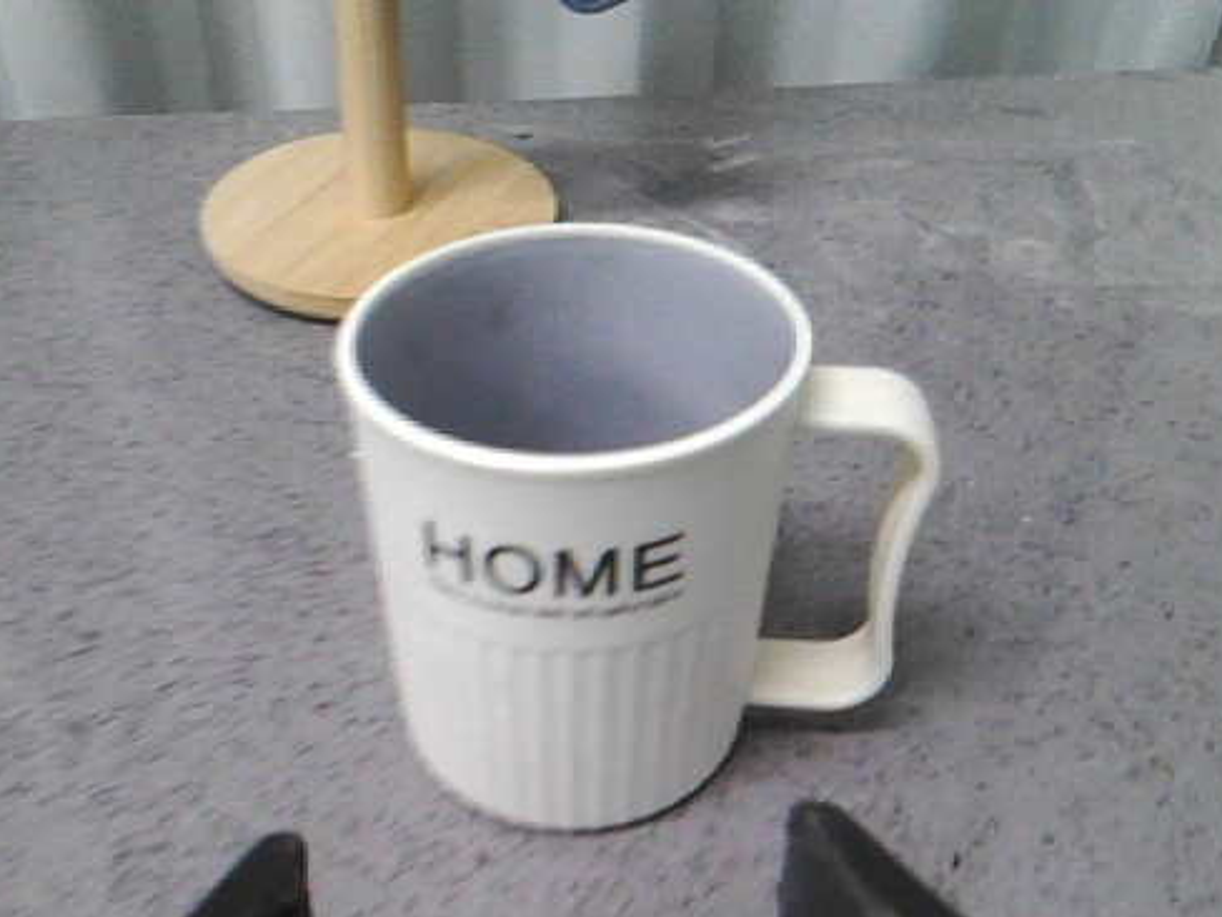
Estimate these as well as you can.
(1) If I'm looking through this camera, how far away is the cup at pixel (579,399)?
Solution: ~24.3 cm
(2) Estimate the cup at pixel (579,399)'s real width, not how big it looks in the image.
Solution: ~9.8 cm
